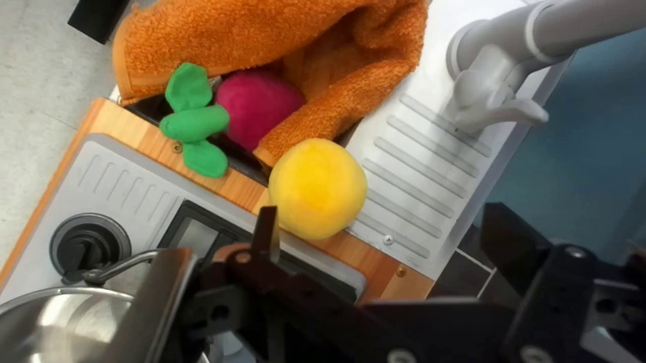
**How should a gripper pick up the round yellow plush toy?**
Squeeze it gently around its sides.

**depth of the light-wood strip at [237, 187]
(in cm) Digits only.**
26.3

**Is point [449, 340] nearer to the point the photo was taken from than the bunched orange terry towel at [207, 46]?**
Yes.

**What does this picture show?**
A dark gripper is over a toy-like kitchen set with a sink and stove, where soft plush toys, an orange towel and a shiny metal pot are lying.

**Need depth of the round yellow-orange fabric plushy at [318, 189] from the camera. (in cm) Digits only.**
21.2

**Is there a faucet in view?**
Yes, there is a grey faucet.

